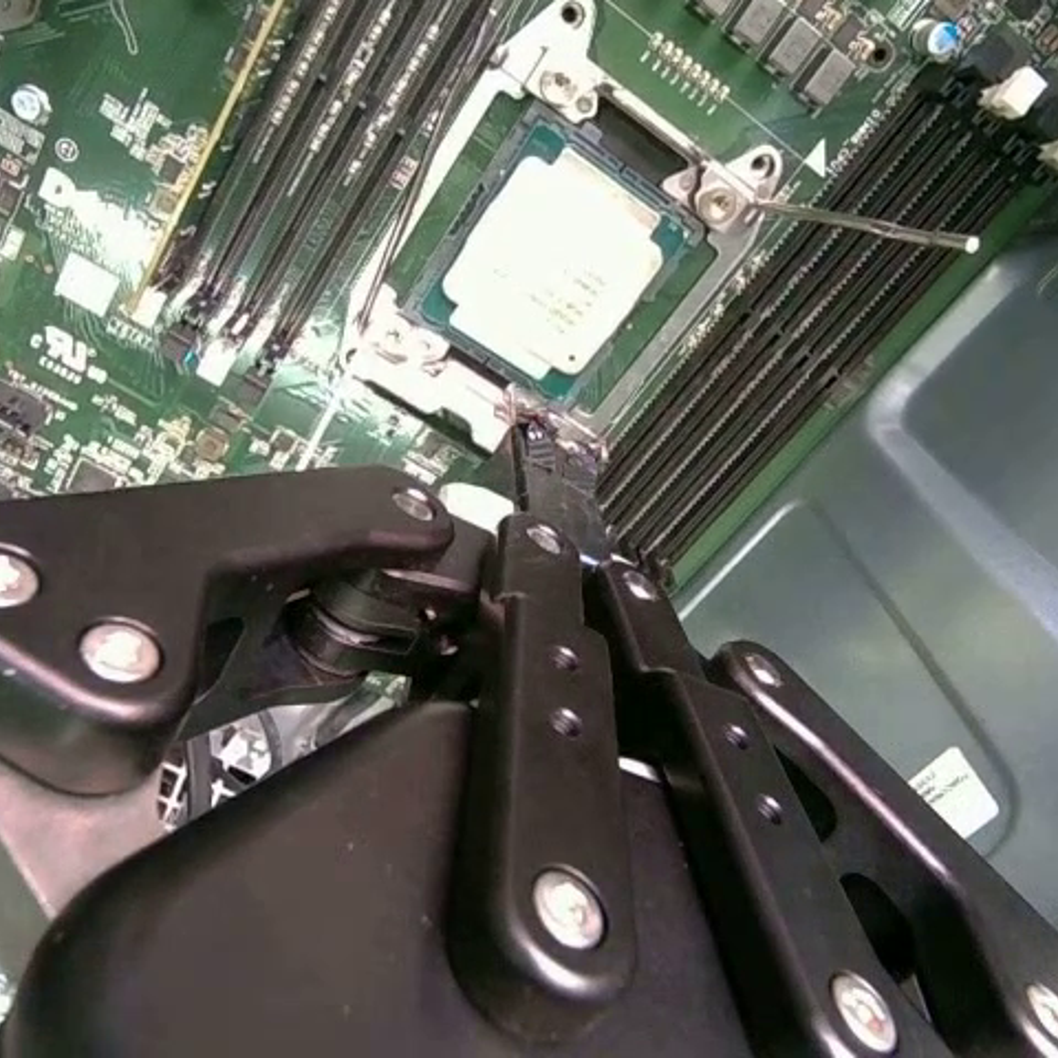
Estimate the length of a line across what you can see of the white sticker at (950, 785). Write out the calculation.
Actual span ~ 1.4 cm
Edge pixels: (931, 762), (983, 825)
Apparent span = sqrt((983 - 931)**2 + (825 - 762)**2) = 82 px
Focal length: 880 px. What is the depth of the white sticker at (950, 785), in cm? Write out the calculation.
Depth = focal length * actual span / apparent span = 880 * 1.4 / 82 = 15.0 cm
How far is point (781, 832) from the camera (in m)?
0.08
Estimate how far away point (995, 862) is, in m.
0.14
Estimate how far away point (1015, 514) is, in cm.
18.0
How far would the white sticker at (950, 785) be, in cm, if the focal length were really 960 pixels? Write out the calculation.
Depth = focal length * actual span / apparent span = 960 * 1.4 / 82 = 16.4 cm
